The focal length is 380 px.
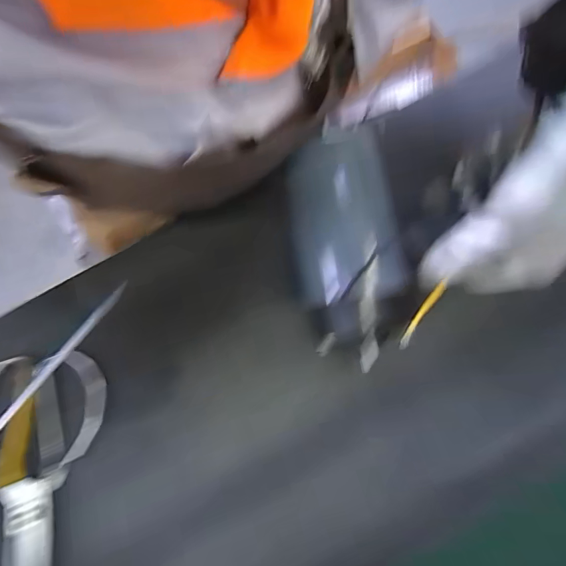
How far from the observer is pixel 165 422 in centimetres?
33.0

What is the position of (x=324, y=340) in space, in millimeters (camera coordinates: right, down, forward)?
(32, 44, 313)

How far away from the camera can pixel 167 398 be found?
0.333 metres

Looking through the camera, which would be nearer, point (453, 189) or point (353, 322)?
point (453, 189)

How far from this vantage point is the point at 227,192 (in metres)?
0.317

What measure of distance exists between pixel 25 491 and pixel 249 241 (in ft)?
0.871

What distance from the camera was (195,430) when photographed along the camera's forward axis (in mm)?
331

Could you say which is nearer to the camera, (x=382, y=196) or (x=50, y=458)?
(x=382, y=196)

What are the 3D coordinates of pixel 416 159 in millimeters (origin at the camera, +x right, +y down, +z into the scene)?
(138, -128, 394)

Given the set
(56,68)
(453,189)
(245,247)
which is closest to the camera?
(56,68)

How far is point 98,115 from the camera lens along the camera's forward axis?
167 millimetres

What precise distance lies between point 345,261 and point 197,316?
5.40 inches

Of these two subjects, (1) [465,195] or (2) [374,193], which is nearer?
(1) [465,195]

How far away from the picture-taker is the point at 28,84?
5.72 inches

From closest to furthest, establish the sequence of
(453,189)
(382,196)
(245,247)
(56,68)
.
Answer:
(56,68)
(453,189)
(382,196)
(245,247)

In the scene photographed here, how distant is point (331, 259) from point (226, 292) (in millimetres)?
97

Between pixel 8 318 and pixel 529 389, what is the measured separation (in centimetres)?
46.9

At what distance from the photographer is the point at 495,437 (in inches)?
13.65

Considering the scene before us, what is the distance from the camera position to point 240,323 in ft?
1.101

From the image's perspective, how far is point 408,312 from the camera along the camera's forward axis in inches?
11.20

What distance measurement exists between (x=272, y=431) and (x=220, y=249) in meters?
0.159

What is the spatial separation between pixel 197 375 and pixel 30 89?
24.9cm

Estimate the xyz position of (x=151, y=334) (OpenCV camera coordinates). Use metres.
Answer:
(-0.115, 0.044, 0.337)
